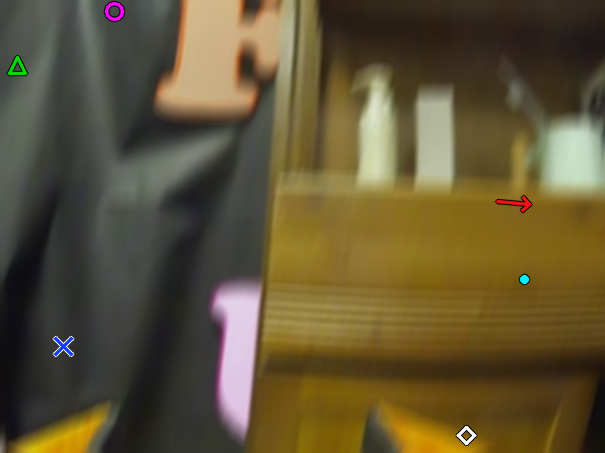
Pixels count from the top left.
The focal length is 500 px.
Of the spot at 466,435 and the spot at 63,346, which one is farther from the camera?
spot at 63,346
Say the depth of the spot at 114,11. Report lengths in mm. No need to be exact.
750
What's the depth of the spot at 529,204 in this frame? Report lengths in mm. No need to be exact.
322
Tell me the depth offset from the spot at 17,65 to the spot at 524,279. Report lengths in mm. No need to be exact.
-277
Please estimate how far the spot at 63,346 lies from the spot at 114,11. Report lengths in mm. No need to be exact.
649
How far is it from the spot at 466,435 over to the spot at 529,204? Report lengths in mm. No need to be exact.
199
